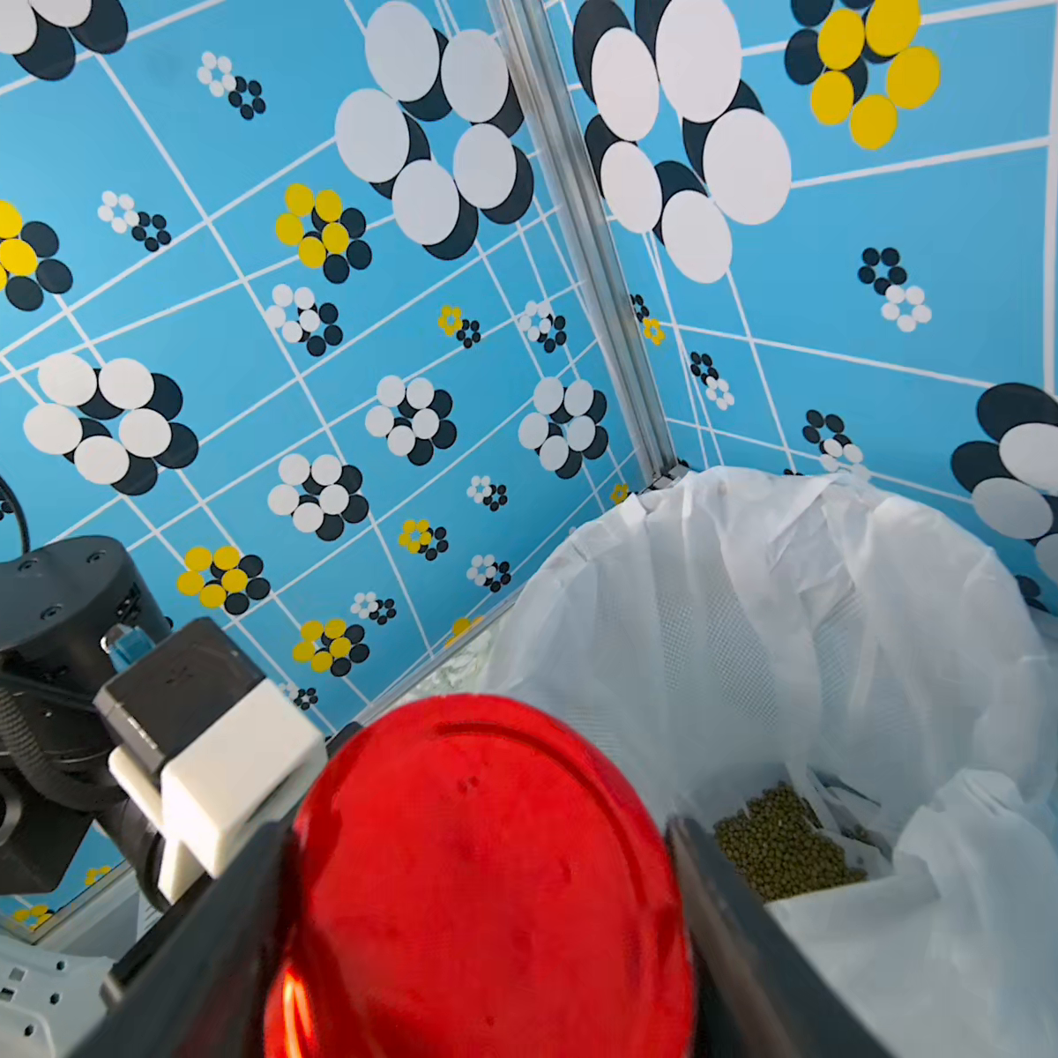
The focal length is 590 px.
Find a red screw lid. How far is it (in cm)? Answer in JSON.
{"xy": [485, 880], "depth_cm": 7.6}
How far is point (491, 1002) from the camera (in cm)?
7.0
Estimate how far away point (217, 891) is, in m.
0.068
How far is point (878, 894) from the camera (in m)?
0.185
